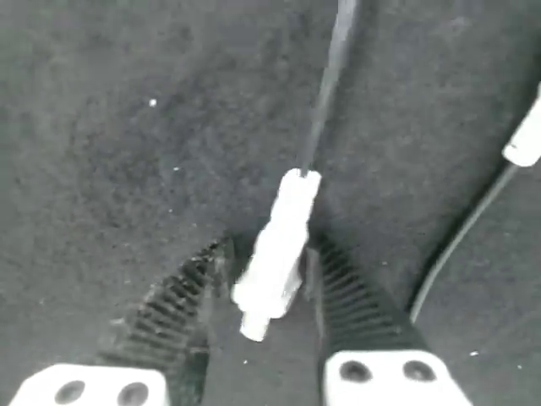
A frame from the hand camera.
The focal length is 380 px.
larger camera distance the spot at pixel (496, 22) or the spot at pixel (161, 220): the spot at pixel (161, 220)
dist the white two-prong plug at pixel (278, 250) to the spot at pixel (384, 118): 5 cm
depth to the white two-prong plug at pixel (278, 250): 11 cm
